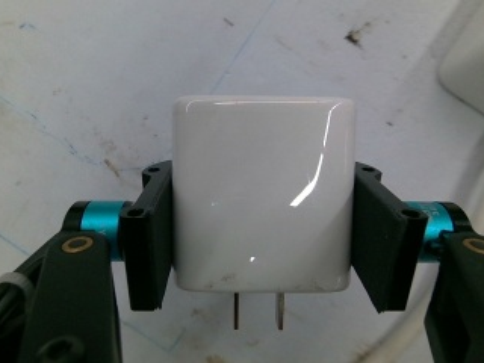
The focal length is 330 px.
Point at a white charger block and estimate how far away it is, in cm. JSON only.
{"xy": [265, 168], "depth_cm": 8.7}
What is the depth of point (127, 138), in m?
0.151
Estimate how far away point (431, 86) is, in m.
0.149
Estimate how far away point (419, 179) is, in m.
0.149
